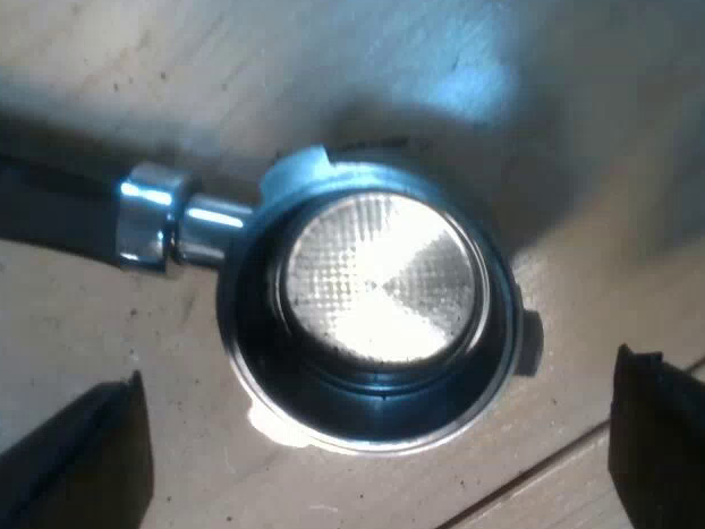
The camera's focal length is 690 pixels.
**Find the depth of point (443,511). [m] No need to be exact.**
0.19

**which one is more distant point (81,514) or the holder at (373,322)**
holder at (373,322)

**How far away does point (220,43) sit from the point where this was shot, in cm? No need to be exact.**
16

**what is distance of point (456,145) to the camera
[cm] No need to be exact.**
16

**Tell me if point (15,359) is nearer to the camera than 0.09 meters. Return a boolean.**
false

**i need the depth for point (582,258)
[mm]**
158

